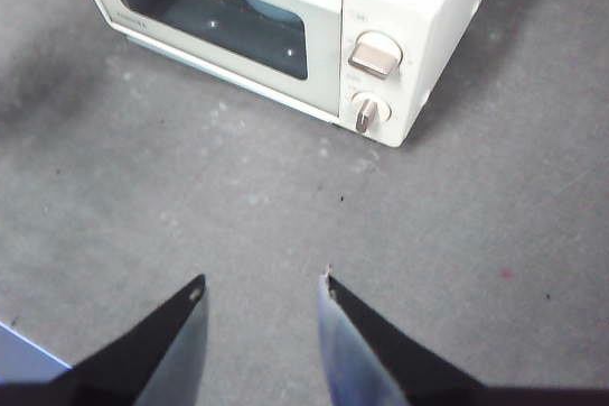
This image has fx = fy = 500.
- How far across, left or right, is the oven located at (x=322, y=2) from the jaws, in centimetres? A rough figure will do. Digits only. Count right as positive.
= 4
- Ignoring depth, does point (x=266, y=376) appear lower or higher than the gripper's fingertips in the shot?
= lower
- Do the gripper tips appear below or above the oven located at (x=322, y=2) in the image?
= below
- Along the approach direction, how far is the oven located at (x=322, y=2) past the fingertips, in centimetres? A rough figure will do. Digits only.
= 27
